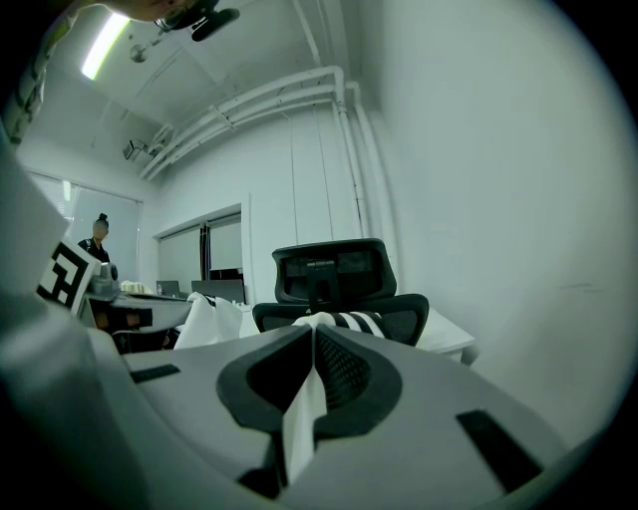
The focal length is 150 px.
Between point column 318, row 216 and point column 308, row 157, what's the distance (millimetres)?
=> 615 millimetres
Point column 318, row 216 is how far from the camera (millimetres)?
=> 1260 millimetres
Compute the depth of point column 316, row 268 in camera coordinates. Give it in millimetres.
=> 306 millimetres
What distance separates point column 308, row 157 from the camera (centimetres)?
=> 131 centimetres
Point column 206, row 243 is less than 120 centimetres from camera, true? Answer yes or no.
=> No
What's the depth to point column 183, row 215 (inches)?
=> 63 inches
